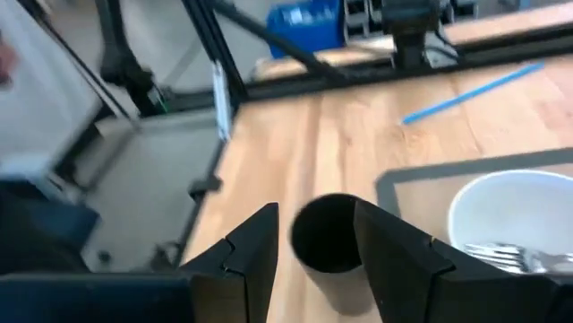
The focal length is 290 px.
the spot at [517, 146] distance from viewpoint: 39 cm
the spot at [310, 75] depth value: 62 cm
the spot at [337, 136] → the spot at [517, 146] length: 26 cm
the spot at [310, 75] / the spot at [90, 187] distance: 200 cm
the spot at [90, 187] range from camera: 199 cm
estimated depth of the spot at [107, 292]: 4 cm
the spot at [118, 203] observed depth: 180 cm
